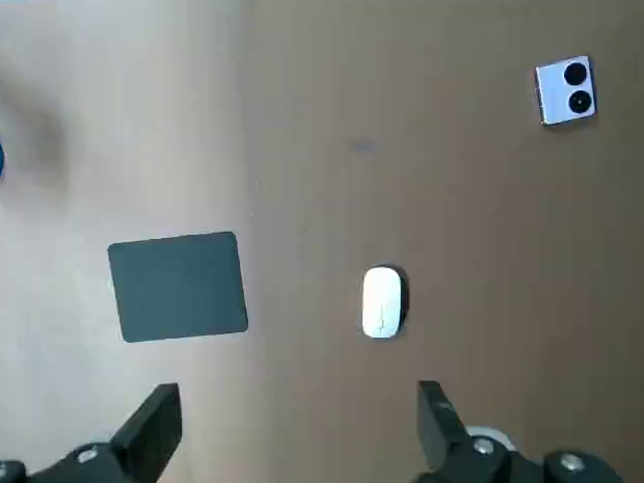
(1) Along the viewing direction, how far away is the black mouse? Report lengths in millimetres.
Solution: I don't see a black mouse.
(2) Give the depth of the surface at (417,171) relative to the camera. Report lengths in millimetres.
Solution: about 611 millimeters
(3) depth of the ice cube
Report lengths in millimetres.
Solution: I can't tell, because I don't see any ice cube.
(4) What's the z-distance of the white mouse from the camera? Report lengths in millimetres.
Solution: about 612 millimeters
